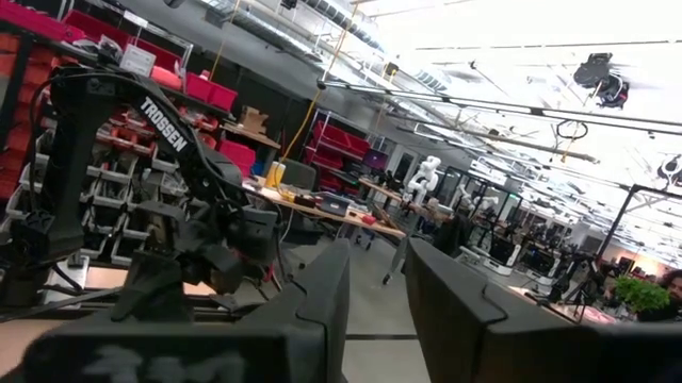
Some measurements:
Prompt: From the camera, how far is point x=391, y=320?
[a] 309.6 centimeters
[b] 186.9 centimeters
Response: [a]

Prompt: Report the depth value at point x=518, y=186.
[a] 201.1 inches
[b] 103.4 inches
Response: [a]

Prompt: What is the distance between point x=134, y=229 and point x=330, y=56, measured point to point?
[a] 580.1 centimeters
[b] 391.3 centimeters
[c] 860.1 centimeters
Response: [b]

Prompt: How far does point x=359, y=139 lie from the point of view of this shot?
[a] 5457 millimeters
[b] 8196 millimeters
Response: [a]

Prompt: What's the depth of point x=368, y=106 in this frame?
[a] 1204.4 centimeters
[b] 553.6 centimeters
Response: [b]

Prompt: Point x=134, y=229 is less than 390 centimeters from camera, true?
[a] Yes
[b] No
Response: [a]

